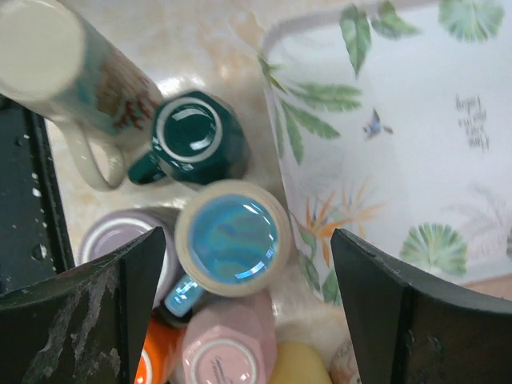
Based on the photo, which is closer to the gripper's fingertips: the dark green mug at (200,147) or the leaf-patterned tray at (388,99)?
The dark green mug.
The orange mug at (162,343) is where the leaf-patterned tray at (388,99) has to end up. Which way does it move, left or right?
Left.
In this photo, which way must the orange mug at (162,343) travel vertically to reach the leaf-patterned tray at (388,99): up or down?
Up.
